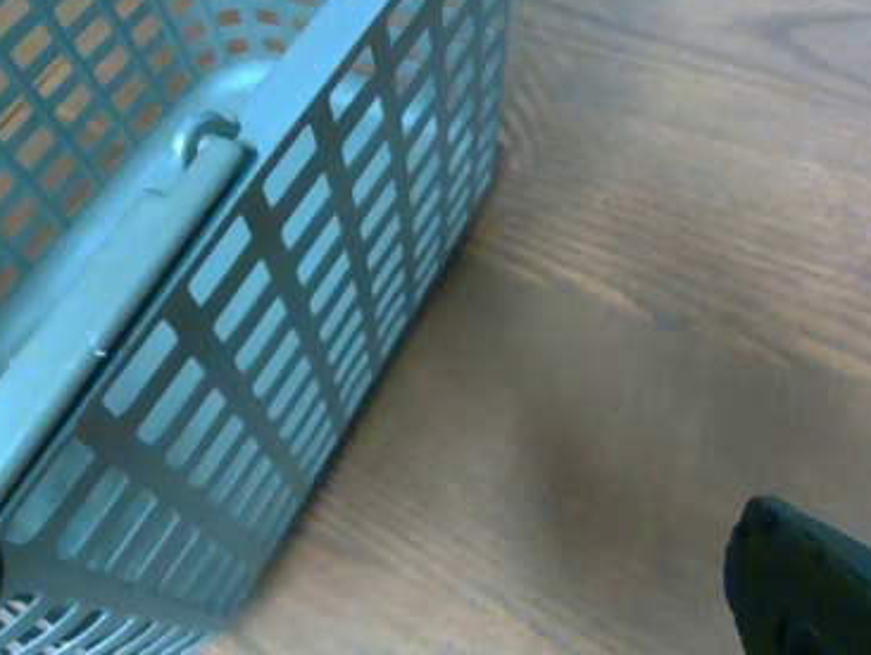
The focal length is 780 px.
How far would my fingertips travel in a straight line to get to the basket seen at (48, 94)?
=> About 42.5 cm from the basket seen at (48, 94).
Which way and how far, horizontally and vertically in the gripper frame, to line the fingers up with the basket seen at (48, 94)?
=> You'd move 18.3 cm left and 3.7 cm down.
